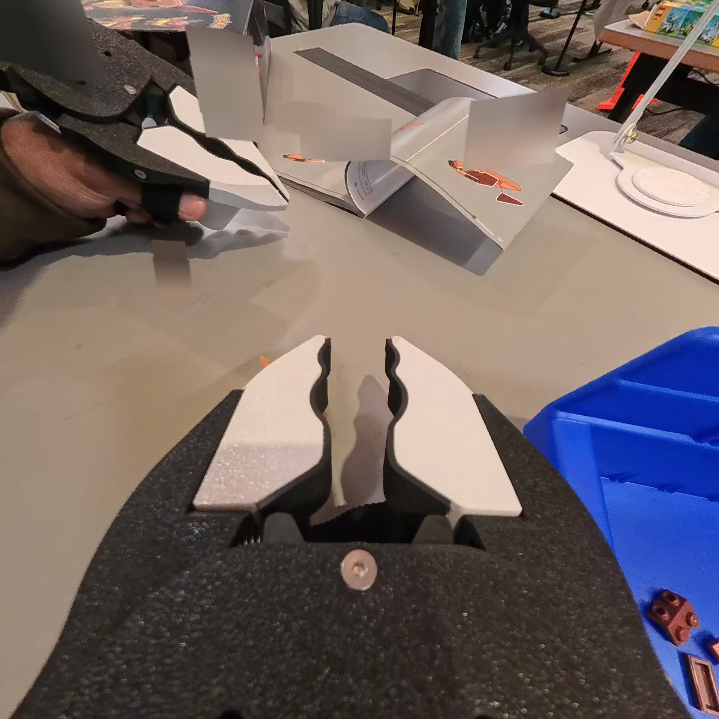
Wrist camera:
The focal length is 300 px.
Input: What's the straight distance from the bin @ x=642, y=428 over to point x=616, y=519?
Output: 59 millimetres
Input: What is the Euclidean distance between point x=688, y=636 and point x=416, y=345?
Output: 174 millimetres
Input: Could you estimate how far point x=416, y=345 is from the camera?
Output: 205 millimetres
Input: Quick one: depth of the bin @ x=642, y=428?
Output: 120 millimetres
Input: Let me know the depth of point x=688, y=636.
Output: 121 millimetres
